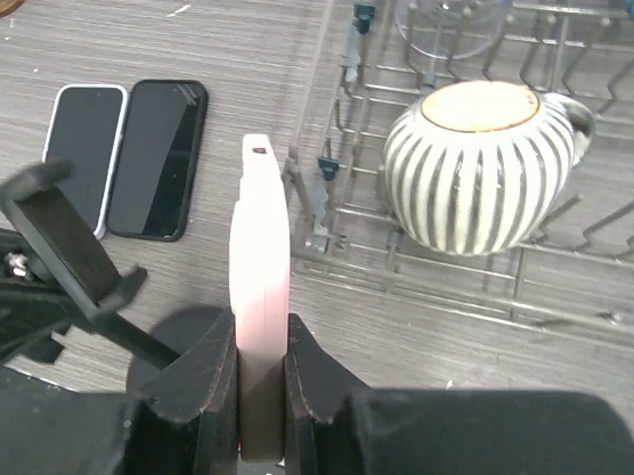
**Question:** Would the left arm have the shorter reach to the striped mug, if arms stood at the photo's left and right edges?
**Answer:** no

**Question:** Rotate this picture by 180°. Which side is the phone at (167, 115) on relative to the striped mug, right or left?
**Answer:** right

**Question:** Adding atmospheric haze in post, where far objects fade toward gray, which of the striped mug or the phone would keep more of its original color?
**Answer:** the striped mug

